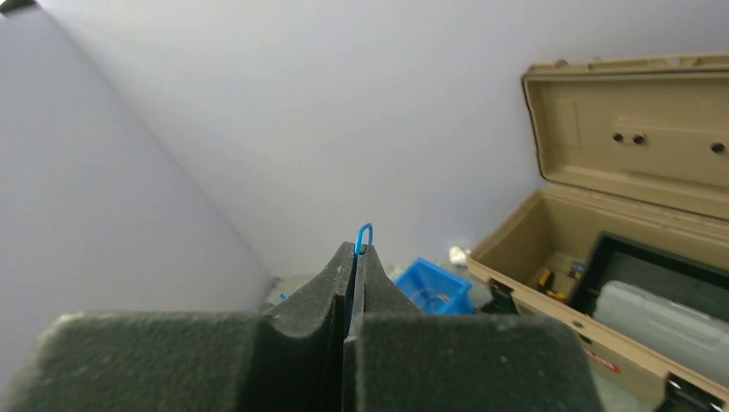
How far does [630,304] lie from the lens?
20.40 inches

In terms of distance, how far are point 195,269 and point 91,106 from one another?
1.505 feet

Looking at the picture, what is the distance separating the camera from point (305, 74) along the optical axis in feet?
2.48

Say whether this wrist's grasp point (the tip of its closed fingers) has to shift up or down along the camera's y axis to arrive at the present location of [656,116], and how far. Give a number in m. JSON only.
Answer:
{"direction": "up", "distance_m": 0.143}

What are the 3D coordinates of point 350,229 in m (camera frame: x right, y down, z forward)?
(-0.055, 0.067, 0.990)

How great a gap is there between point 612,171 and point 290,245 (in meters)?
0.82

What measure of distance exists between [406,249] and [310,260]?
31.3 centimetres

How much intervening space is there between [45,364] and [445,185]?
819 millimetres

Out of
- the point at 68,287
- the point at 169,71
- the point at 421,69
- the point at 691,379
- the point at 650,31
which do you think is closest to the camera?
the point at 691,379

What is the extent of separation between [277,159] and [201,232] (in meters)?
0.33

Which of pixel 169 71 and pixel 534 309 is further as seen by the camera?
pixel 169 71

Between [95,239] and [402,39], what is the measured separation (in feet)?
2.48

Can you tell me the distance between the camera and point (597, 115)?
594 millimetres

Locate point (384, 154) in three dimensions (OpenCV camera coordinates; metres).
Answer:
(0.030, -0.110, 0.818)

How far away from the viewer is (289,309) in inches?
3.20

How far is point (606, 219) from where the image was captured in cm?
63.5

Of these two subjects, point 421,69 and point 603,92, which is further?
point 421,69

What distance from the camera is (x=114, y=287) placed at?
2.656ft

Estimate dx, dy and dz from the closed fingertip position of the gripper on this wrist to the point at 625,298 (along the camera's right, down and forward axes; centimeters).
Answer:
(36.7, 11.5, 37.5)

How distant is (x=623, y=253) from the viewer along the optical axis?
64.0cm

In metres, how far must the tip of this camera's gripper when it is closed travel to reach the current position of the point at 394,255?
0.87

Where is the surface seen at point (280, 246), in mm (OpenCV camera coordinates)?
(-271, 128, 1119)

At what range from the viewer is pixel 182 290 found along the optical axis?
95.0cm

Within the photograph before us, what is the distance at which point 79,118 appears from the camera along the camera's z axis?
808mm

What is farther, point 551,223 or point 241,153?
point 241,153

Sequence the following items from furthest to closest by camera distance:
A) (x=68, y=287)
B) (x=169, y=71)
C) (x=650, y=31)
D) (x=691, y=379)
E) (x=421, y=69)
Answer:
(x=169, y=71) → (x=68, y=287) → (x=421, y=69) → (x=650, y=31) → (x=691, y=379)

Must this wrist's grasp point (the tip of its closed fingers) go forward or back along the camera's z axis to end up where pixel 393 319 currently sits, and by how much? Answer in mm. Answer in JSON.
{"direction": "back", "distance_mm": 116}
